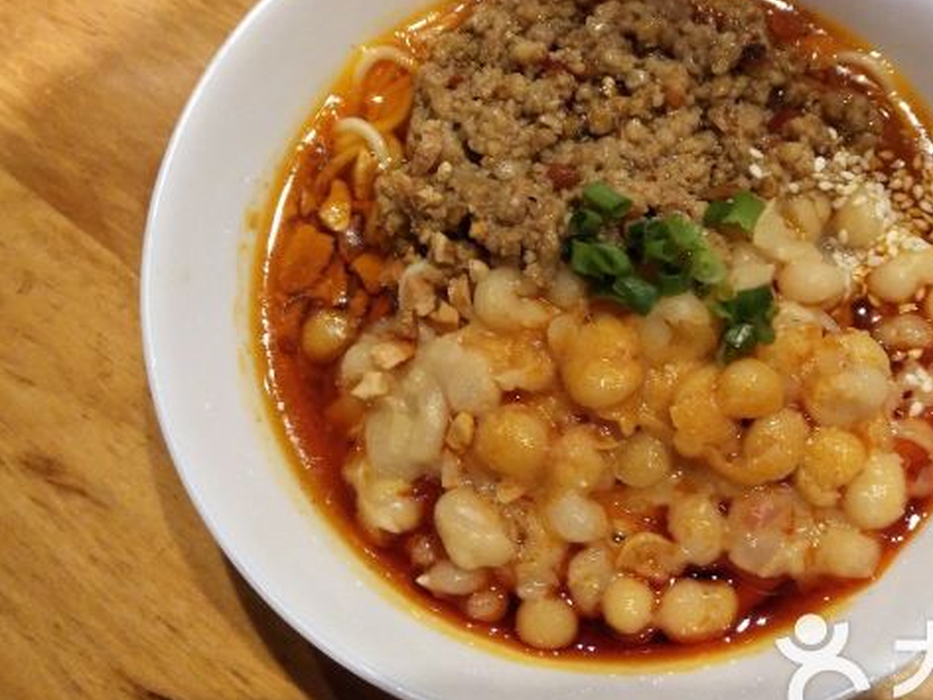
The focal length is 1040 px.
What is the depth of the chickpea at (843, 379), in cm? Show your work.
Edges: (849, 331), (849, 428)
Actual span ≈ 2.1 cm
Apparent span = 428 - 331 = 97 px
Depth = focal length × actual span / apparent span = 1040 × 2.1 / 97 = 22.5 cm
